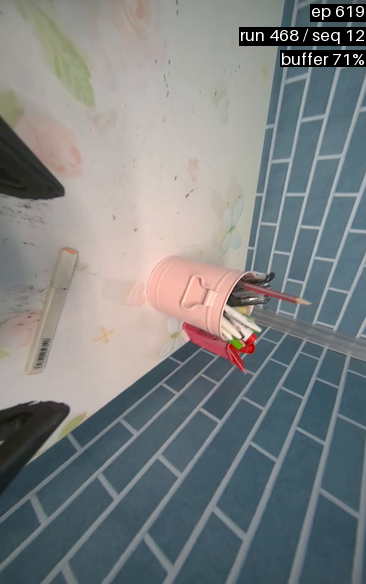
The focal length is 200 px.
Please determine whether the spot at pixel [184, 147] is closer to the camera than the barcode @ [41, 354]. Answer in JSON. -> {"value": false}
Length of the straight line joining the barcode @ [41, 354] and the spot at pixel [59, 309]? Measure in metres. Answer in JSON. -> {"value_m": 0.049}
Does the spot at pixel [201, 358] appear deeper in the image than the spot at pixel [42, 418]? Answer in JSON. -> {"value": true}
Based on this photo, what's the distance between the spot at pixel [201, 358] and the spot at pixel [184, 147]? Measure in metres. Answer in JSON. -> {"value_m": 0.398}
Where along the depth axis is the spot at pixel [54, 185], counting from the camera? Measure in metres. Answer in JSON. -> {"value_m": 0.086}
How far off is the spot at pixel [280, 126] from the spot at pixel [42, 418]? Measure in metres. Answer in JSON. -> {"value_m": 0.568}
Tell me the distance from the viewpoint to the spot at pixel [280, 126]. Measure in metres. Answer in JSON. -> {"value_m": 0.414}
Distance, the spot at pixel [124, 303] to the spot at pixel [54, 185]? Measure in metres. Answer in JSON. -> {"value_m": 0.205}
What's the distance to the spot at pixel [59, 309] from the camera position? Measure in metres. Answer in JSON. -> {"value_m": 0.211}
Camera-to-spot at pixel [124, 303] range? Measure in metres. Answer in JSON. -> {"value_m": 0.282}
